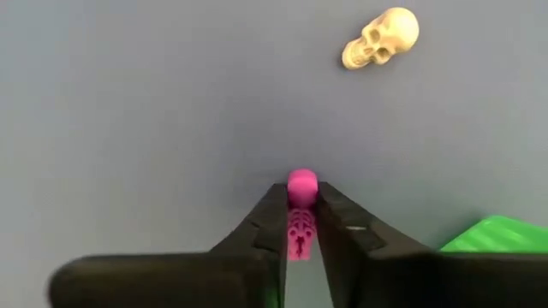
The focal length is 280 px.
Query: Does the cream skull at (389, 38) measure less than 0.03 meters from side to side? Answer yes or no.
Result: yes
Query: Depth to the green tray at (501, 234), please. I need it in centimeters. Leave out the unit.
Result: 10.4
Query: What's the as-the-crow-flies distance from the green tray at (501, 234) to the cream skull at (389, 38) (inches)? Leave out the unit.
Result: 3.3
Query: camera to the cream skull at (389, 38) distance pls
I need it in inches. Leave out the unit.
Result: 3.4
